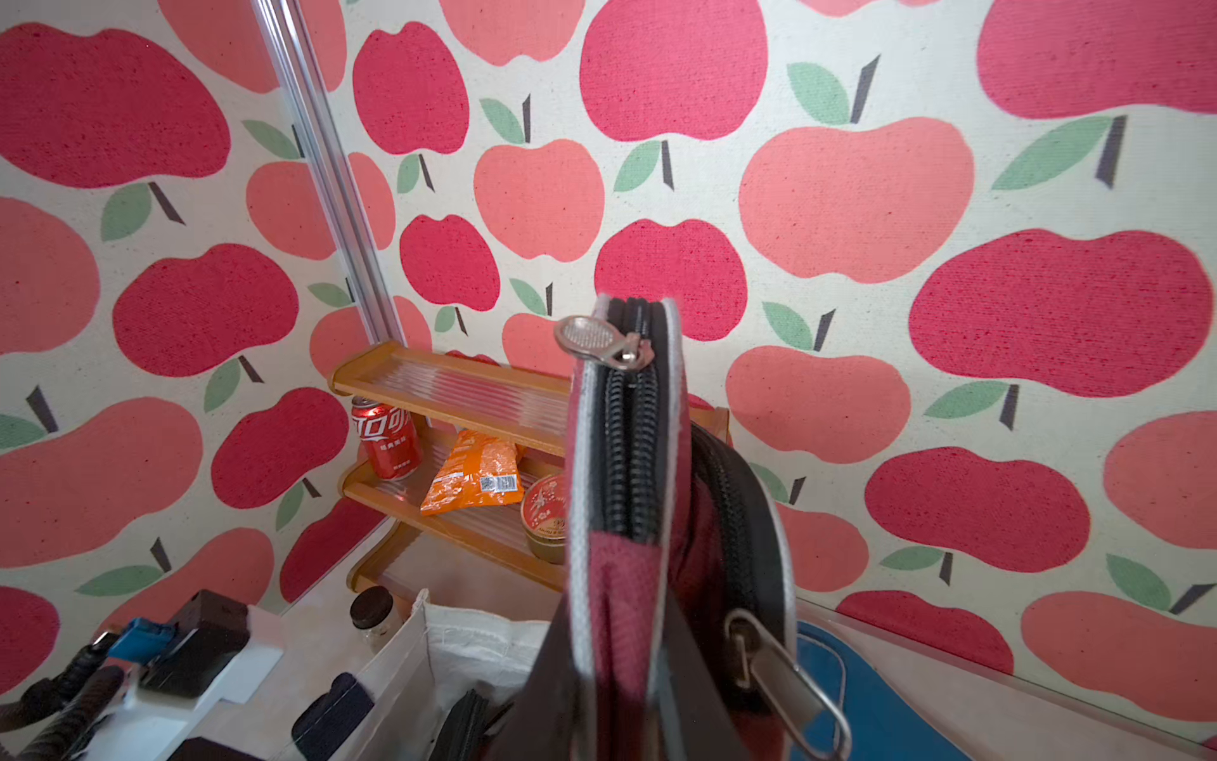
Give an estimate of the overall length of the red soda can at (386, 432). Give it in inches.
It measures roughly 4.3 in.
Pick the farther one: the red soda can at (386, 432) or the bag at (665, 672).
The red soda can is further.
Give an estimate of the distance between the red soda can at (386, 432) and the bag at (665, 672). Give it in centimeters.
approx 58.8 cm
